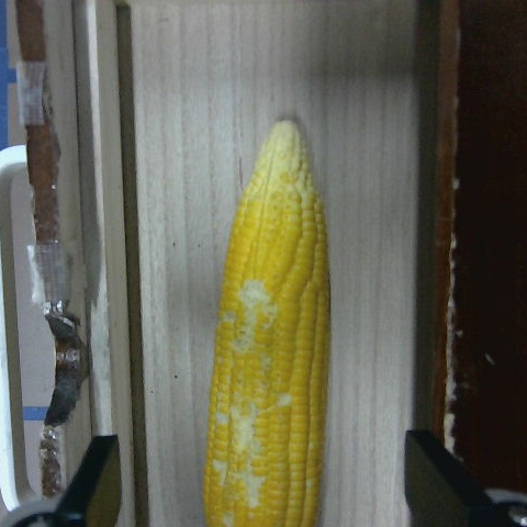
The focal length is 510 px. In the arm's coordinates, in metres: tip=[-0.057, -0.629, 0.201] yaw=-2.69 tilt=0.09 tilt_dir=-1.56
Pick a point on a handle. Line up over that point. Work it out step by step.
Handle: at (8, 164)
Where the gripper would land: (247, 405)
Error right in the picture ≈ -0.097 m
Error up in the picture ≈ 0.099 m
Picture right, in the arm's axes = (cos(yaw), sin(yaw)) = (cos(-2.69), sin(-2.69)) = (-0.900, -0.436)
Picture up, in the arm's axes = (-sin(yaw), cos(yaw)) = (0.436, -0.900)
Move = error right × picture right + error up × picture up = -0.097 × (-0.900, -0.436) + 0.099 × (0.436, -0.900) = (0.130, -0.047) m
Target = tip + move = (-0.057, -0.629) + (0.130, -0.047) = (0.073, -0.676) m
Distance to move = √(0.130² + (-0.047)²) = 0.138 m
Already lined up (within 0.02 m)? 0.138 ≥ 0.02, so no
